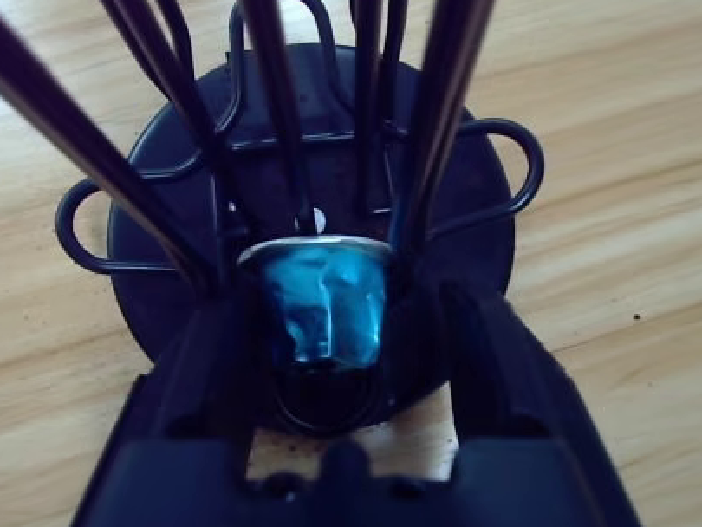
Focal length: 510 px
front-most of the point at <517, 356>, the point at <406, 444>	point at <517, 356>
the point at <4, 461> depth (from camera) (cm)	12.9
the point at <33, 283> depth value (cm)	14.4
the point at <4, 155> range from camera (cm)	15.5
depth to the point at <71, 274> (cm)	14.5
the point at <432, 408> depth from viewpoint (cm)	13.5
